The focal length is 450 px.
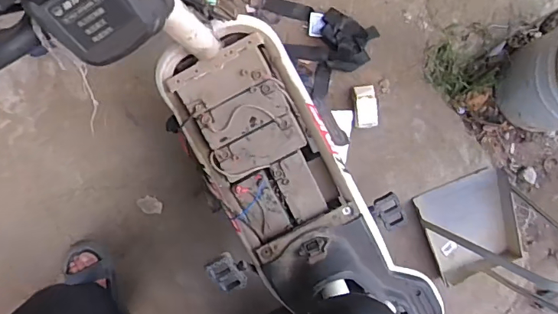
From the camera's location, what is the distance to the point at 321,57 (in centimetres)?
117.4

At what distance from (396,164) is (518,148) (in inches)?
18.55

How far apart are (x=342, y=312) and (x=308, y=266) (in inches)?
12.27

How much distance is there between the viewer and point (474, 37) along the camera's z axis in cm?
123.2

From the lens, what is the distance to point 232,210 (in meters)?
0.928

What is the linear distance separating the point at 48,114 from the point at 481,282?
1306mm

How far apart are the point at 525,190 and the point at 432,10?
2.153ft

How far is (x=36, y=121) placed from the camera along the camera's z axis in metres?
1.156

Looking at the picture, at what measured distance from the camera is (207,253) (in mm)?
1239

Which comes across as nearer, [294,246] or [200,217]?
[294,246]

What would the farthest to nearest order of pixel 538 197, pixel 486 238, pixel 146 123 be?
pixel 538 197, pixel 486 238, pixel 146 123

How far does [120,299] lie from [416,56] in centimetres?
101.7

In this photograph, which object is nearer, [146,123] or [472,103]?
[146,123]

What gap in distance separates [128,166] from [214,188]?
0.336 meters

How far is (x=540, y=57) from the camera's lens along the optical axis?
110.6 centimetres

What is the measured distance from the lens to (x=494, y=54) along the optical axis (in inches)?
52.00

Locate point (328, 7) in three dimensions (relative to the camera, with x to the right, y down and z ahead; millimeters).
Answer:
(130, -386, 1171)

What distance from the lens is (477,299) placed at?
4.543ft

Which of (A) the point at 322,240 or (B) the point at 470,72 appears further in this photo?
(B) the point at 470,72

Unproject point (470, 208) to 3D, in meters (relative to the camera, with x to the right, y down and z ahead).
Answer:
(0.566, 0.153, 1.284)

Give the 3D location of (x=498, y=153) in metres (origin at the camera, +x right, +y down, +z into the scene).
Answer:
(0.706, -0.012, 1.396)

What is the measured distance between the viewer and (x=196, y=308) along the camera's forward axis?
126.2cm

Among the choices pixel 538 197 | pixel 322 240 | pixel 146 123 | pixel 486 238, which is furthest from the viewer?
pixel 538 197
